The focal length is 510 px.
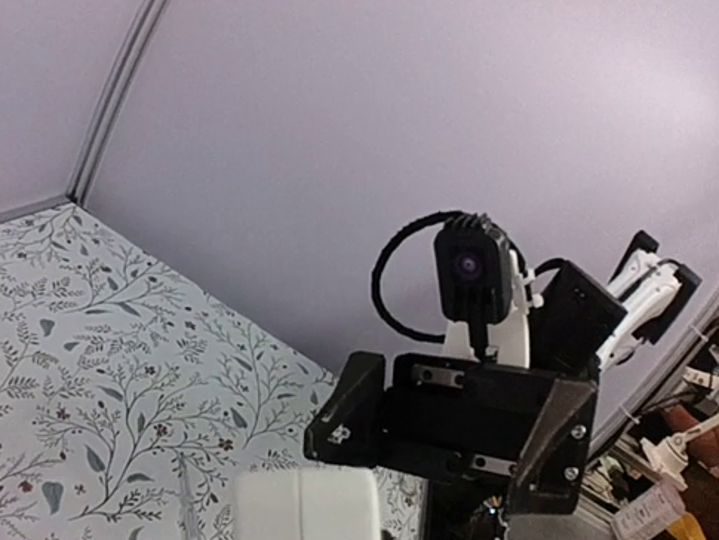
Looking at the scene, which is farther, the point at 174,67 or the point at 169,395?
the point at 174,67

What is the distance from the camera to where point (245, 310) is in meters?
0.83

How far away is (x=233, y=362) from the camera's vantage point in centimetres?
65.1

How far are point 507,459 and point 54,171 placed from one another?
2.613 ft

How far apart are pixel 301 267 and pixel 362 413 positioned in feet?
1.79

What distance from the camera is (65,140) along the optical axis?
0.70 meters

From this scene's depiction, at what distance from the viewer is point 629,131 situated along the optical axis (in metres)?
0.66

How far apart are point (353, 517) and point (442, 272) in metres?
0.20

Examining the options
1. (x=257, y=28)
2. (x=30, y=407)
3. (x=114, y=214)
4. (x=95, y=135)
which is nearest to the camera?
(x=30, y=407)

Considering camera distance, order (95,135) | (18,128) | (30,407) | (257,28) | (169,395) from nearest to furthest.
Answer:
(30,407) < (169,395) < (18,128) < (257,28) < (95,135)

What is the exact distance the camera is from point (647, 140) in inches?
25.98

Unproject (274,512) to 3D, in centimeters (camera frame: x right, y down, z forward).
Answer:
(-1.1, 3.1, 6.0)

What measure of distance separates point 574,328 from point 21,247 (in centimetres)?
66.0

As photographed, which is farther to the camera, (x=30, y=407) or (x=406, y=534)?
(x=406, y=534)

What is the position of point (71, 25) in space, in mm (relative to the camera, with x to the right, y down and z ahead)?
(-387, -345, 565)

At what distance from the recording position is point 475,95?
0.69 m

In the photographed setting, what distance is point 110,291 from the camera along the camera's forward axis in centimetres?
62.3

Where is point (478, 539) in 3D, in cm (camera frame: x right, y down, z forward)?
(16.4, 35.3, 59.5)

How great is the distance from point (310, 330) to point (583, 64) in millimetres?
592

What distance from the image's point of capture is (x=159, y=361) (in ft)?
1.86

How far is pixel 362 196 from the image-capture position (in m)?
0.75

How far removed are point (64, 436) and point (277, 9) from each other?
641 millimetres

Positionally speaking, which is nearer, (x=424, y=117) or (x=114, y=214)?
(x=424, y=117)
